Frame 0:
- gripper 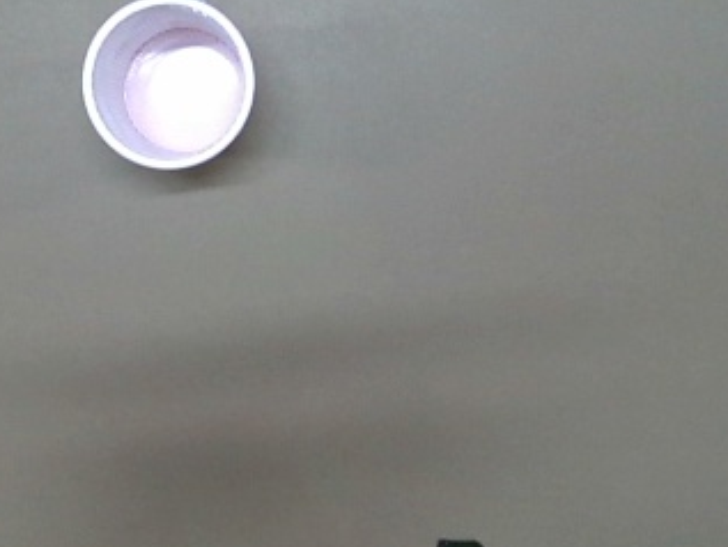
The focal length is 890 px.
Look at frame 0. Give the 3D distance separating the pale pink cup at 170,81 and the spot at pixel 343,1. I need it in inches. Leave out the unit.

4.6

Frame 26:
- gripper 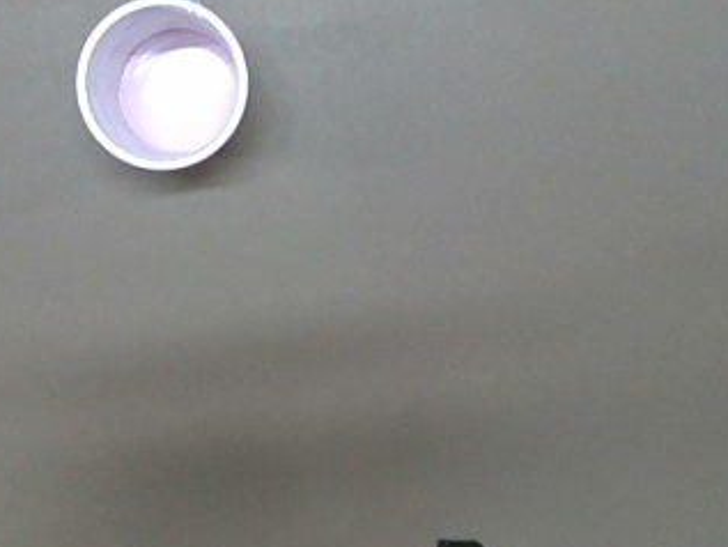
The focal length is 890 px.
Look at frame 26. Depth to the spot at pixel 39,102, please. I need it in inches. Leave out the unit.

21.0

